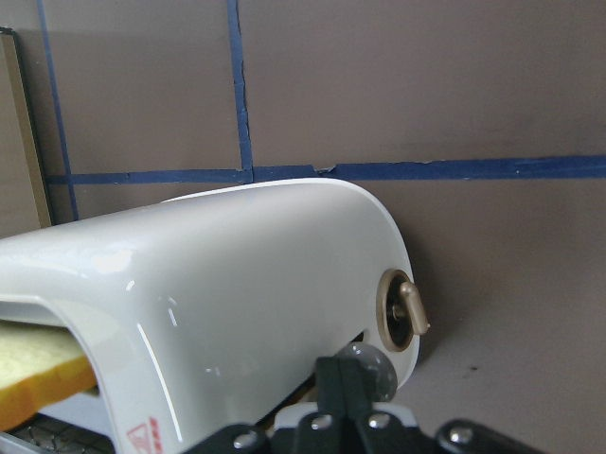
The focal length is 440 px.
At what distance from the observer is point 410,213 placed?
242 mm

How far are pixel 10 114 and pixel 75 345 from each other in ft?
1.308

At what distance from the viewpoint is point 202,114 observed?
1.043 ft

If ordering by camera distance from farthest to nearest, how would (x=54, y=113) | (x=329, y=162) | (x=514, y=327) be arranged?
(x=54, y=113) > (x=329, y=162) > (x=514, y=327)

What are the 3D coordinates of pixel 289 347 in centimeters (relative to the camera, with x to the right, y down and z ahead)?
(-0.7, 4.4, 15.7)

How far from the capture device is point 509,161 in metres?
0.208

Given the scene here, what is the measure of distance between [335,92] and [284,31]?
0.168ft

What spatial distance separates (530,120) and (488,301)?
0.092 metres

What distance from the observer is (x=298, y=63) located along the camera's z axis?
263 millimetres

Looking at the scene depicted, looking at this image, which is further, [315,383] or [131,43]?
[131,43]

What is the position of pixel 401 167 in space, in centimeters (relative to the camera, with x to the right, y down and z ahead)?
(5.1, -3.1, 23.9)

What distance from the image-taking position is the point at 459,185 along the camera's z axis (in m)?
0.223

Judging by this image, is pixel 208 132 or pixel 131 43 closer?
pixel 208 132

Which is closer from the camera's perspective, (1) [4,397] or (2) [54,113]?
(1) [4,397]

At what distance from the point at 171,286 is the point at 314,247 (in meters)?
0.066

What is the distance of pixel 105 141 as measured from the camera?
39.4 cm

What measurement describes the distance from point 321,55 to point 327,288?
14.4 cm

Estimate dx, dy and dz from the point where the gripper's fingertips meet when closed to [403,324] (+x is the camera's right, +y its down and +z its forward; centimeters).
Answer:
(3.6, -1.1, 5.4)

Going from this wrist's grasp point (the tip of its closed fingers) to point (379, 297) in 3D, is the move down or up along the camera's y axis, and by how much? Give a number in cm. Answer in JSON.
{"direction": "up", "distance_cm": 2.6}

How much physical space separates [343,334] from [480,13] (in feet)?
0.520

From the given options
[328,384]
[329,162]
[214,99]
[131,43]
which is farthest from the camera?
[131,43]

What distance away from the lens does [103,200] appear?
417mm

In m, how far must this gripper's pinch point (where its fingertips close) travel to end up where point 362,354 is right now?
0.015

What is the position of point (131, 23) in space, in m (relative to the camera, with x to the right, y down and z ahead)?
(-0.139, -0.157, 0.341)

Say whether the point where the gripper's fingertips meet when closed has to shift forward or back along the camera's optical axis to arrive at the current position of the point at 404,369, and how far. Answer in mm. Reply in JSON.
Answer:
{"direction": "forward", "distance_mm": 66}

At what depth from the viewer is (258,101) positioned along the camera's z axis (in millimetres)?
286

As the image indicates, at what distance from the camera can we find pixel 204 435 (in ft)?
0.426
